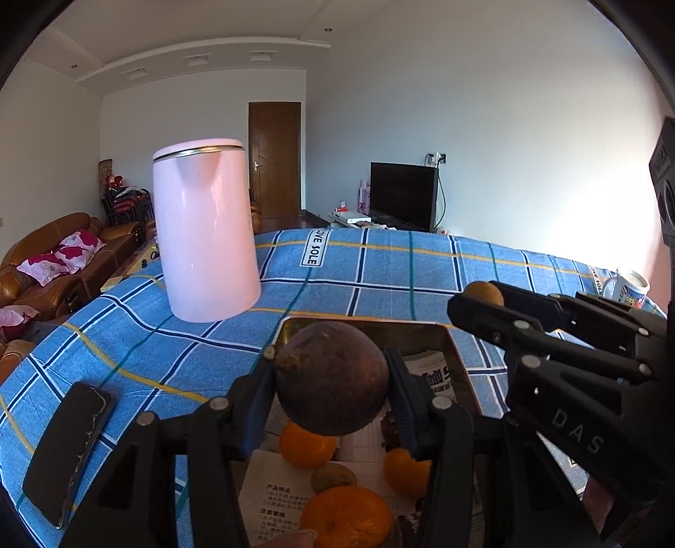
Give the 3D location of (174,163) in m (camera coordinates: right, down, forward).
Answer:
(-0.163, -0.131, 0.211)

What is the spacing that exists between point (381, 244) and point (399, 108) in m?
1.989

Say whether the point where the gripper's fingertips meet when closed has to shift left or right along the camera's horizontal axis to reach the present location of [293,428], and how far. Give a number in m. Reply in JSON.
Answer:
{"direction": "left", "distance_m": 0.022}

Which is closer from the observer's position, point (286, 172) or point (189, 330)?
point (189, 330)

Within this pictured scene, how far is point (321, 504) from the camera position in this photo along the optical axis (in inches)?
3.61

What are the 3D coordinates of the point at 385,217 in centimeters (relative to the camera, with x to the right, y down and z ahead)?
(44.7, -57.2, 199.0)

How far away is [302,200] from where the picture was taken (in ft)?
14.340

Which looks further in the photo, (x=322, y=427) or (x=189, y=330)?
(x=189, y=330)

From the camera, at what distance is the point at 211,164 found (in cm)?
22.7

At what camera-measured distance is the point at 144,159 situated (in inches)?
112.40

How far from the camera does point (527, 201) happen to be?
1.009 m

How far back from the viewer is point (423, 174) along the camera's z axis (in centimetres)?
148.6

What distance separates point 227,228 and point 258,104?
4323mm

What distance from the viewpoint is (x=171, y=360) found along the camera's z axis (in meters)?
0.222

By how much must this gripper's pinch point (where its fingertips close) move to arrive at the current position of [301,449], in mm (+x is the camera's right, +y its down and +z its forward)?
(-17, 62, 1)

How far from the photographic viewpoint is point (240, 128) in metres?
3.356

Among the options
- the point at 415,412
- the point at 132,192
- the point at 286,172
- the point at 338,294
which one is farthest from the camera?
the point at 286,172

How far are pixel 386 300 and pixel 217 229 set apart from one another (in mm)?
232

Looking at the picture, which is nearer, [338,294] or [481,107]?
[338,294]

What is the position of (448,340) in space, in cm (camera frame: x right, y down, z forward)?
(10.2, 4.5, 20.4)

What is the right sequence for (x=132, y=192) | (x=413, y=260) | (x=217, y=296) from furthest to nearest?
(x=132, y=192), (x=413, y=260), (x=217, y=296)

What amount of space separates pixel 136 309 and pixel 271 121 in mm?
4326

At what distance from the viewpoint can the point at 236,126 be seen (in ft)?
10.874

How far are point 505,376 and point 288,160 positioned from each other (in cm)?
446.6

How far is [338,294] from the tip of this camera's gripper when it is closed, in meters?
0.228

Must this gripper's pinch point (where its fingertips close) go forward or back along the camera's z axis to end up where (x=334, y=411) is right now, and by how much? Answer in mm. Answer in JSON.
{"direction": "back", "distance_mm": 48}

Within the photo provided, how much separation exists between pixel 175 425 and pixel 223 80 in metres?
4.630
